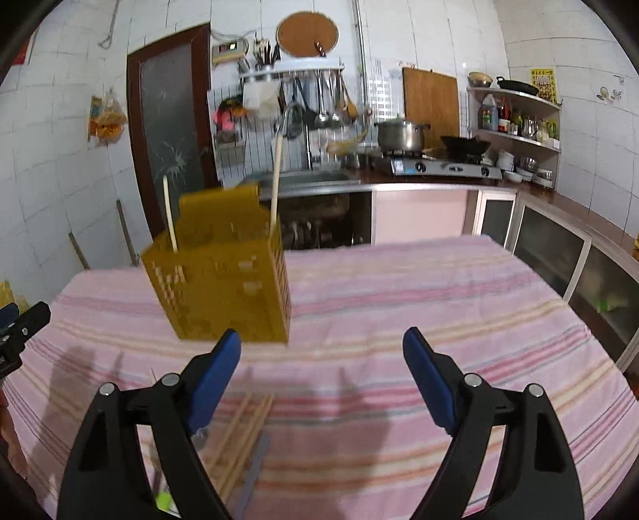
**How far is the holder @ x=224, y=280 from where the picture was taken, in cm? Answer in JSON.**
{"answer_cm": 23.0}

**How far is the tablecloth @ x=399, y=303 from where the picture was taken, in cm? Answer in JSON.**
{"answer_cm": 30.8}

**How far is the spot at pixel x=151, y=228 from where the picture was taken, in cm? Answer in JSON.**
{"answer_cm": 149.1}

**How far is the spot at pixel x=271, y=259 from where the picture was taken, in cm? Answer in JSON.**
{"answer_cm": 22.3}

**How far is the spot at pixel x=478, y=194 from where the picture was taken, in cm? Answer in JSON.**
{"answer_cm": 101.4}

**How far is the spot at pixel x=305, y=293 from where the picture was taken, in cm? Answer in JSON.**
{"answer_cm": 34.6}

